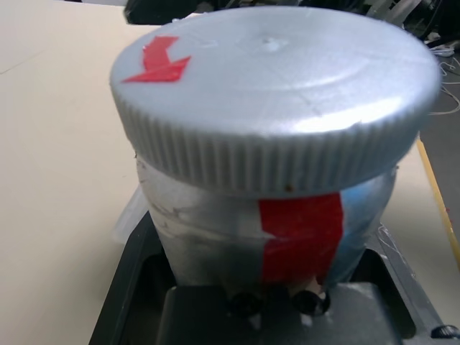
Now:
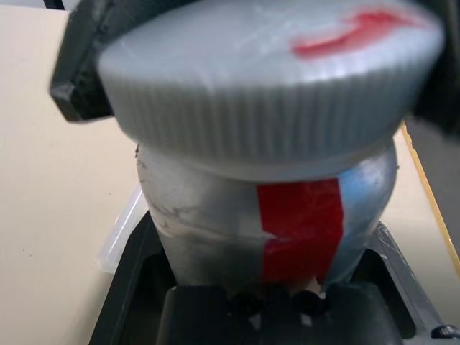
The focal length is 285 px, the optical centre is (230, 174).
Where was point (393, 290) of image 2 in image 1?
on the gripper
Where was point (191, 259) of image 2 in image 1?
on the gripper
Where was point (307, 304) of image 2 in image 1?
on the gripper
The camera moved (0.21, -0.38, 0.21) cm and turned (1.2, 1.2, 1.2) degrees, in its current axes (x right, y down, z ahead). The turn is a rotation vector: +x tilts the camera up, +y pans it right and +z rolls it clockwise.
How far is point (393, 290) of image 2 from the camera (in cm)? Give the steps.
In image 1: it moves with the camera, so can't triangulate
Estimated depth ≈ 7.0 cm
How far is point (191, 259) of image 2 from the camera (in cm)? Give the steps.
In image 1: it moves with the camera, so can't triangulate
Estimated depth ≈ 6.8 cm
